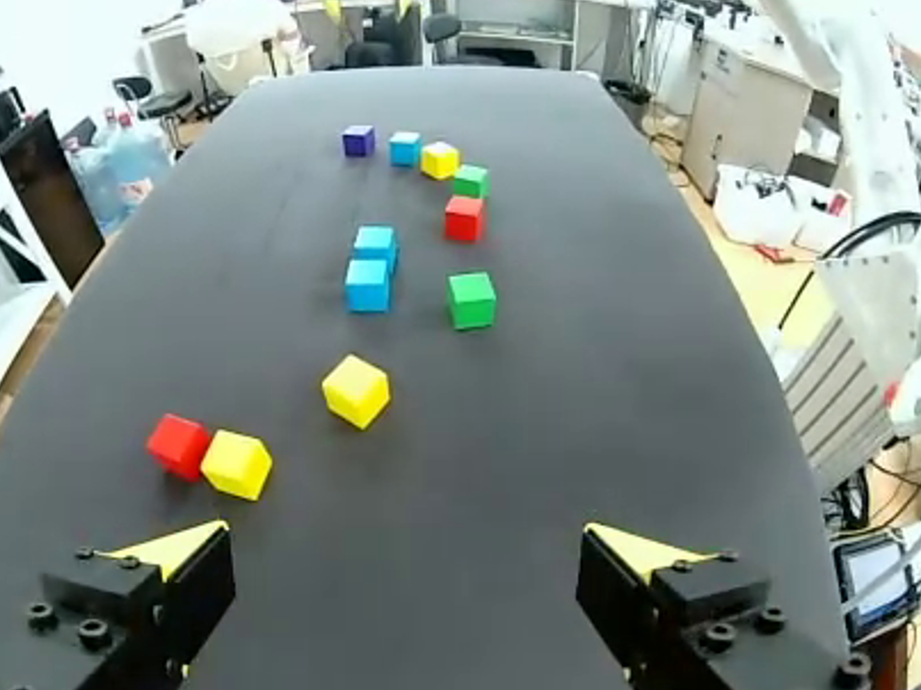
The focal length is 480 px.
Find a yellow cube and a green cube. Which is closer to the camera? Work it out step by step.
Yellow cube: at (353, 389), depth ≈ 30.5 cm
Green cube: at (469, 289), depth ≈ 35.9 cm
Comparison: 30.5 < 35.9
Closer to the camera: yellow cube
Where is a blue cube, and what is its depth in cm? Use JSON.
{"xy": [369, 277], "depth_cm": 37.2}
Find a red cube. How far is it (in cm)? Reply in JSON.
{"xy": [181, 442], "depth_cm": 28.4}
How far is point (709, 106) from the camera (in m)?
1.644
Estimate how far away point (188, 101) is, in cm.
207.0
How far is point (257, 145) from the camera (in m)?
0.625
